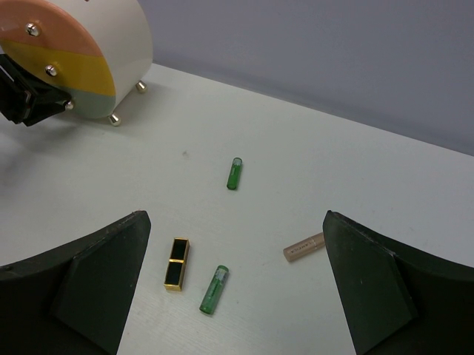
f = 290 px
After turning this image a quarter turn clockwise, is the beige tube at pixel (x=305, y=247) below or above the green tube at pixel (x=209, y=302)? below
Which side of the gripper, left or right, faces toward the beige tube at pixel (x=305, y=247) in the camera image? right
